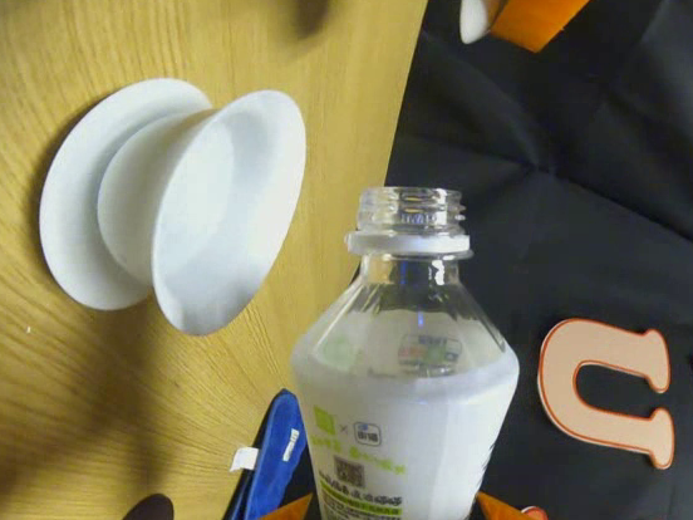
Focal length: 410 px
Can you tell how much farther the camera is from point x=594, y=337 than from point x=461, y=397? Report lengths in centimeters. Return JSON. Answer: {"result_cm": 49.1}
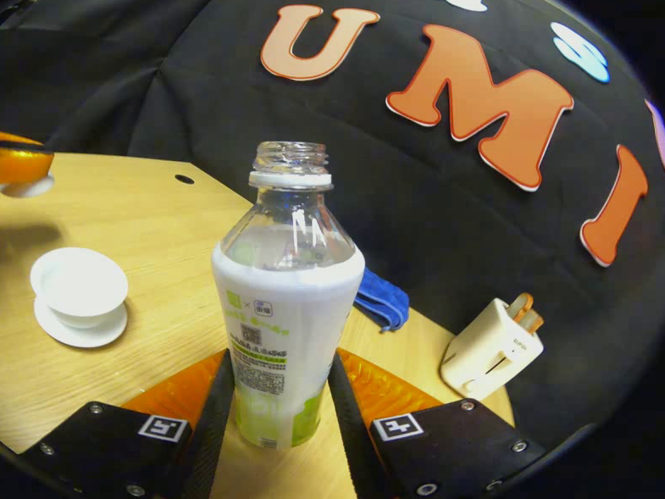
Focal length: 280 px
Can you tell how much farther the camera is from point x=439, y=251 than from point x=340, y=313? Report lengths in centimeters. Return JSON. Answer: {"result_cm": 42.9}
